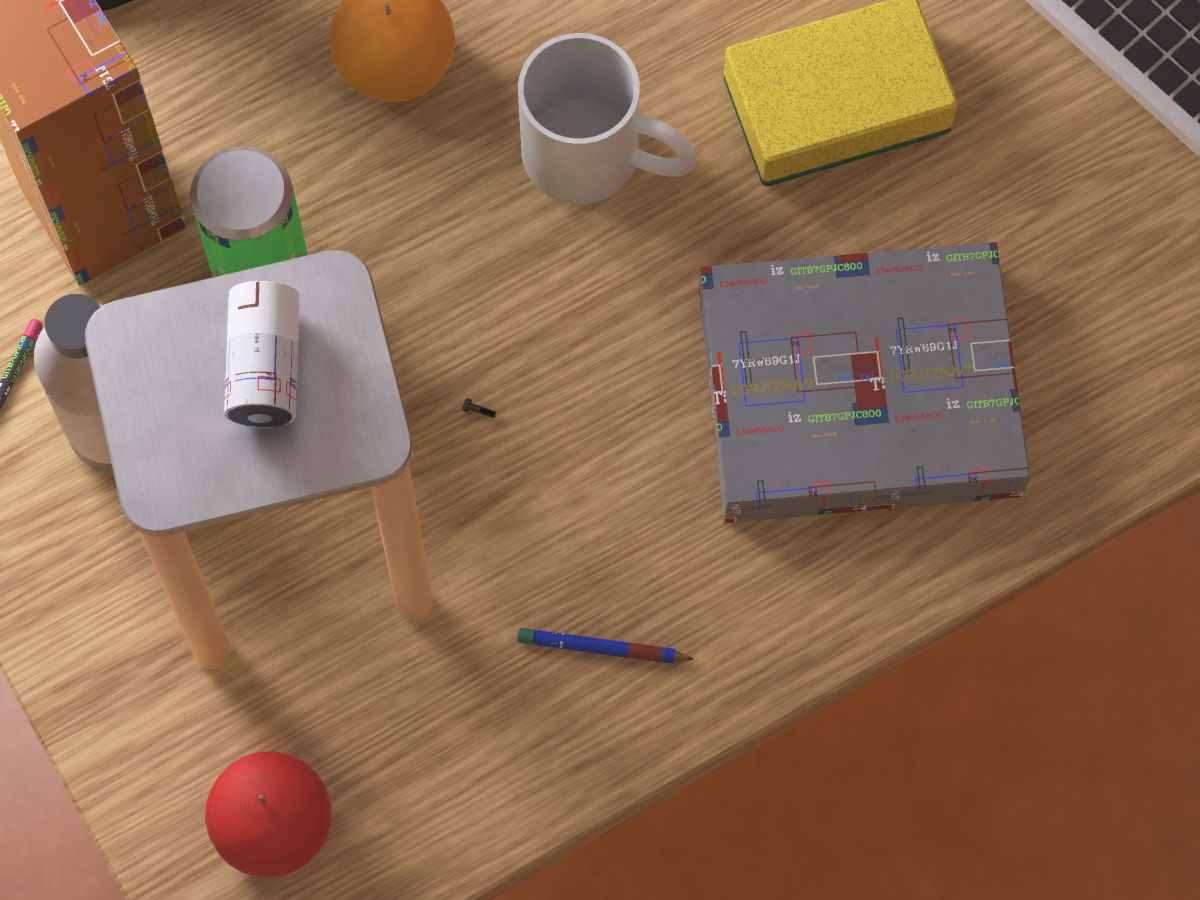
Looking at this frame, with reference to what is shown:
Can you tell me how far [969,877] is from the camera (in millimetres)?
2642

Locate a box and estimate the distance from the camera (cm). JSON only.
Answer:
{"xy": [82, 135], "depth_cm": 164.9}

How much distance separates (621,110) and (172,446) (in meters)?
0.420

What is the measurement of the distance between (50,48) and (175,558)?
0.274m

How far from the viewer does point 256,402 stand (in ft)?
4.867

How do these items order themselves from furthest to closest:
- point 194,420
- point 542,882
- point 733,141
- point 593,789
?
point 542,882, point 733,141, point 593,789, point 194,420

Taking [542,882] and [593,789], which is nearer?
[593,789]

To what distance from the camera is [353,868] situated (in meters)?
1.694

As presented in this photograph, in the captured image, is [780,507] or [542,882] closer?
[780,507]

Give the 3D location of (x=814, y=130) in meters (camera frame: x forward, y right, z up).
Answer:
(1.791, 0.118, 0.176)

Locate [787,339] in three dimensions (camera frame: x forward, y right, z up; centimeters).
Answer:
(175.3, 10.1, 6.0)

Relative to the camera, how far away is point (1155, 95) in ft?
5.982

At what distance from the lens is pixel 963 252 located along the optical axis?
1770 mm

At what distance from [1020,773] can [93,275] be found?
1134 millimetres

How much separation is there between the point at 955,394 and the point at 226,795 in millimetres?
443

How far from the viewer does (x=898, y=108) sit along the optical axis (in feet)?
5.889

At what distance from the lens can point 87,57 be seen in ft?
5.322

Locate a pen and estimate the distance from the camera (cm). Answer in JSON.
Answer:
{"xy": [601, 646], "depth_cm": 172.5}

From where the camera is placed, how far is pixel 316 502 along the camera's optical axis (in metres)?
1.760
